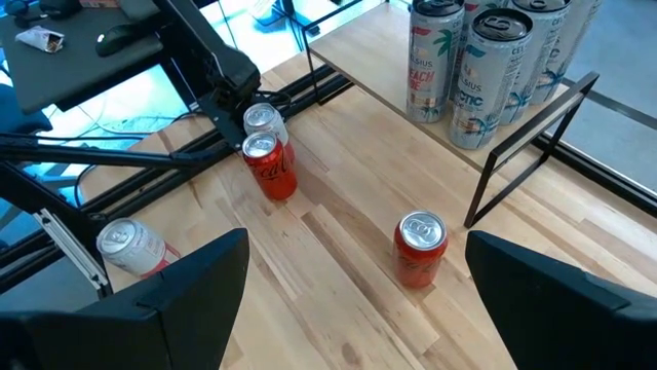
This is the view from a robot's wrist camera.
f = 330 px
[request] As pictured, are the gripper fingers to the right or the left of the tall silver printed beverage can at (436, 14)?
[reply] left
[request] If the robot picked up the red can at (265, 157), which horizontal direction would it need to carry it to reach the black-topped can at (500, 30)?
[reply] right
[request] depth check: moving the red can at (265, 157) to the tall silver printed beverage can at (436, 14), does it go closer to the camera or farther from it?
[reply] closer
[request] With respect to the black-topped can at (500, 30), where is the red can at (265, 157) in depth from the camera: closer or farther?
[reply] farther
